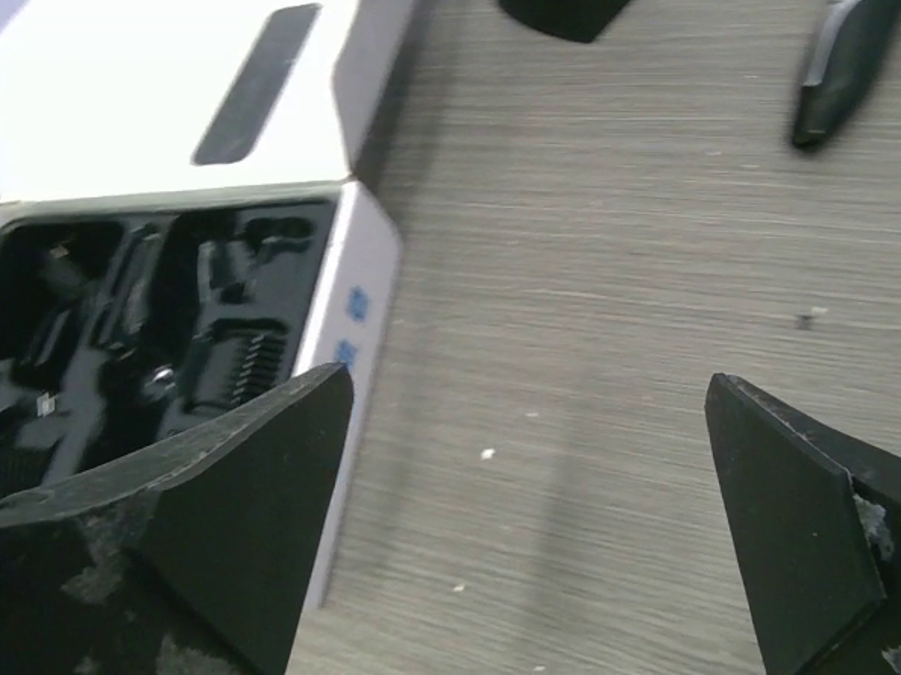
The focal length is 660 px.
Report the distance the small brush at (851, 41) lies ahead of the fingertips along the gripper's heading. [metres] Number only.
0.233
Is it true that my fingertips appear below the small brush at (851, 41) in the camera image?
yes
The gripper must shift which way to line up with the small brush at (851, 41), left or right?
right
